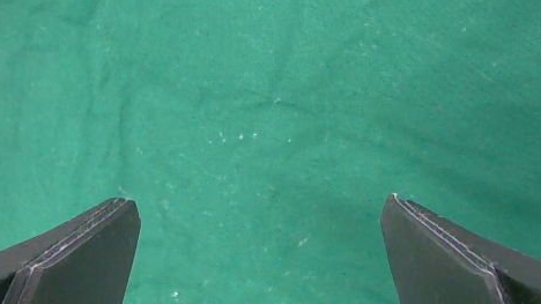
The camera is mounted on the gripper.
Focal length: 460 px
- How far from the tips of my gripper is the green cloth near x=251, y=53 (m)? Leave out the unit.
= 0.14
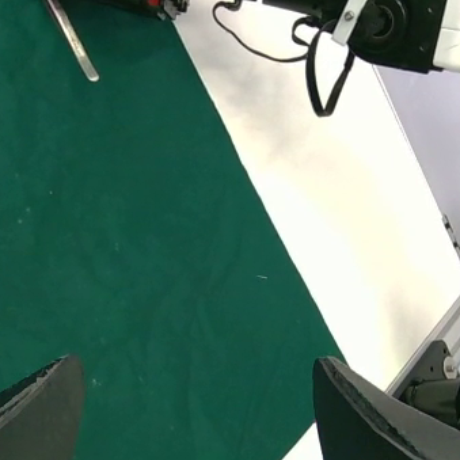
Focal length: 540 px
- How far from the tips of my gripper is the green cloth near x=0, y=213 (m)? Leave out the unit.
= 0.25
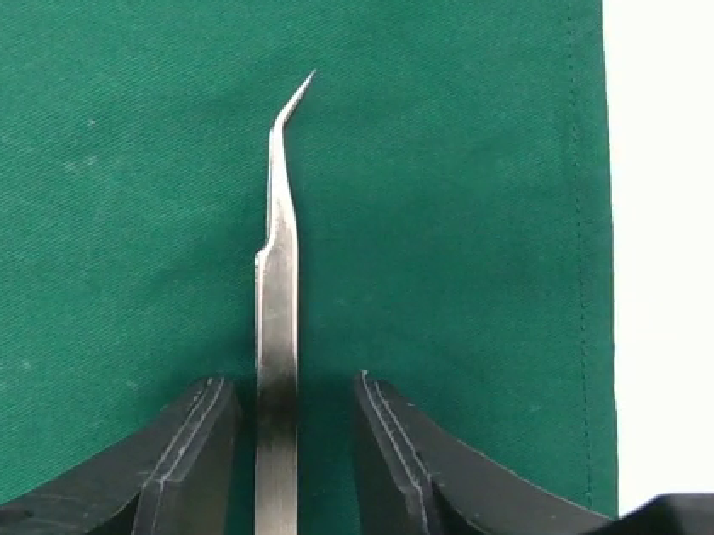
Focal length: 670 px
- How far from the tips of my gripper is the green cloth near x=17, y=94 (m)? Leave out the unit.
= 0.09
